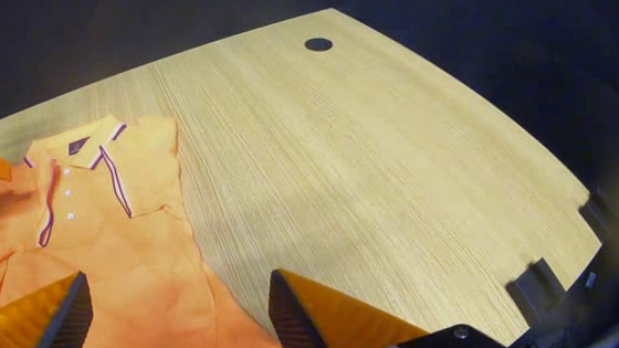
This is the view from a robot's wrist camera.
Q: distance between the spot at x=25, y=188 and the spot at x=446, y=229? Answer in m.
0.554 m
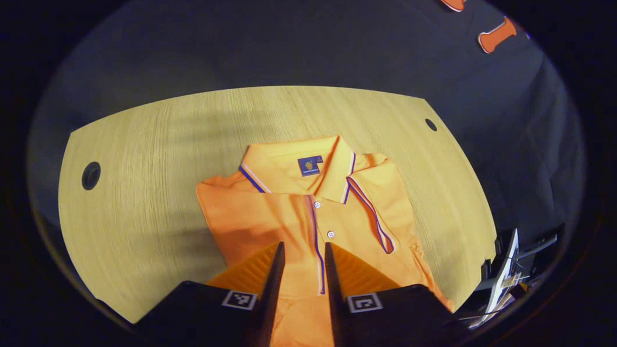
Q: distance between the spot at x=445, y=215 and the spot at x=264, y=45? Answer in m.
0.519 m
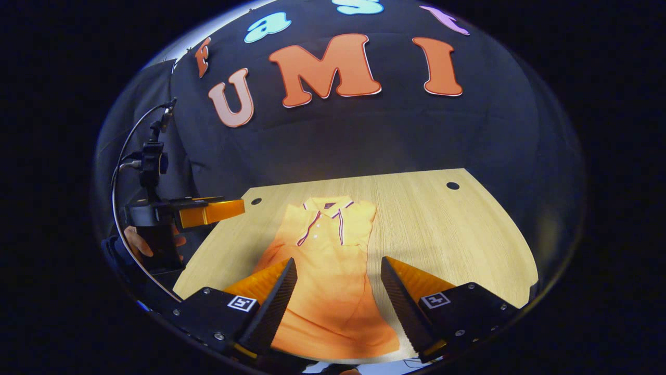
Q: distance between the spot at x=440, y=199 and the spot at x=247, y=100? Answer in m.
0.845 m
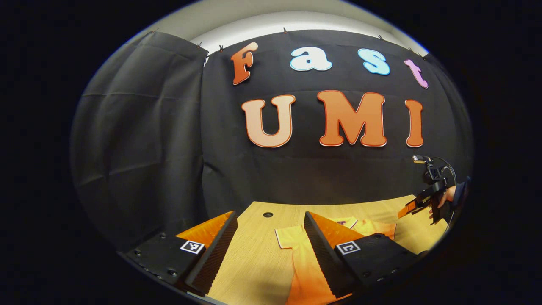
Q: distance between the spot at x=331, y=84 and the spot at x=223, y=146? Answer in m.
0.752 m
